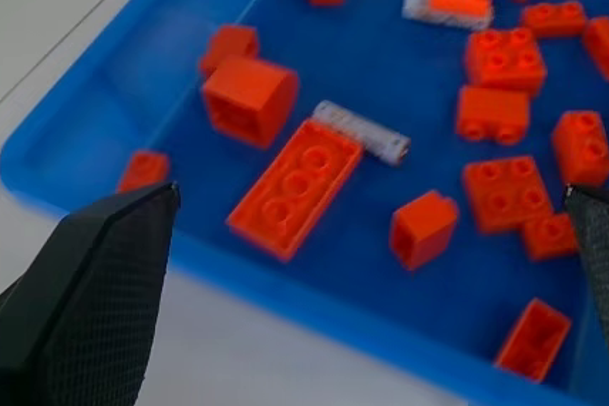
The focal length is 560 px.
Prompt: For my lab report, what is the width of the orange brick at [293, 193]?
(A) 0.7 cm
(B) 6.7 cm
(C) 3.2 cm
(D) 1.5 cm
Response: (C)

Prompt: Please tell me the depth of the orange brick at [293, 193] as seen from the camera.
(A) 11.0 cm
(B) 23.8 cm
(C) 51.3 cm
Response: (B)

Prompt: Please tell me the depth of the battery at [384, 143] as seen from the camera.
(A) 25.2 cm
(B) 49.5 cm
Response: (A)

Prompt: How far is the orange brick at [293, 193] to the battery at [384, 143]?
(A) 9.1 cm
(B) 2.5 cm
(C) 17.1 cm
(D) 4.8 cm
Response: (D)

